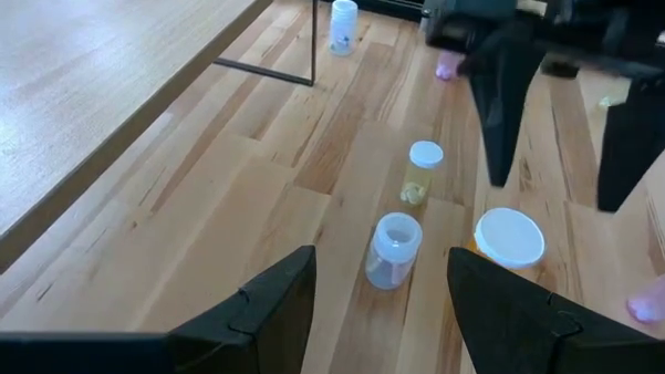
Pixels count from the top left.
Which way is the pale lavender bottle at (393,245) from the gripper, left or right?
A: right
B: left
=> A
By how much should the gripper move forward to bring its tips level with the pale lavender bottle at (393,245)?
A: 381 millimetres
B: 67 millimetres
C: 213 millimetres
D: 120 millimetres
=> D
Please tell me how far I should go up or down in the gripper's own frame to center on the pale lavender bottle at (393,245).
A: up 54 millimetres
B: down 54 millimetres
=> B
